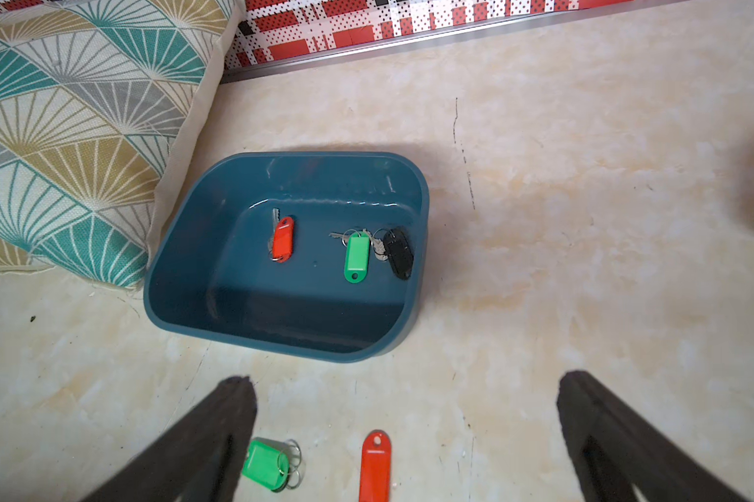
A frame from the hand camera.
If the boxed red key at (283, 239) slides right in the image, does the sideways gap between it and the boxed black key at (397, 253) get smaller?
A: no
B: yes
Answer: B
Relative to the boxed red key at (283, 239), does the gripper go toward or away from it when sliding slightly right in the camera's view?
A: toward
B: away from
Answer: B
